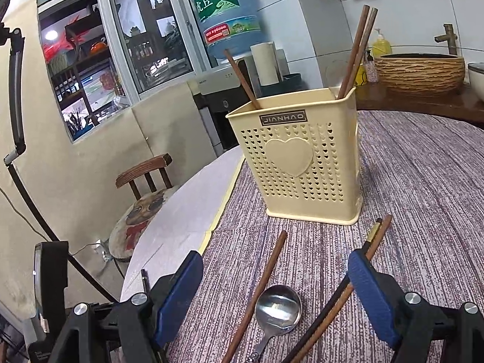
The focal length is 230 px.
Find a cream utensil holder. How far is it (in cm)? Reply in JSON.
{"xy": [297, 160], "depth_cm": 24.5}
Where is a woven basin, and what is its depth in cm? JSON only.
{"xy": [418, 68], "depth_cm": 53.7}
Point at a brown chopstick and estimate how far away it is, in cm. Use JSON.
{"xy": [246, 320], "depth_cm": 19.5}
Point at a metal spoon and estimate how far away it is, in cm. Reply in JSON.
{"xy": [278, 309], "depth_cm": 17.9}
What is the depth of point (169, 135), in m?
0.933
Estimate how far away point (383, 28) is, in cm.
81.6
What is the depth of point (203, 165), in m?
1.092
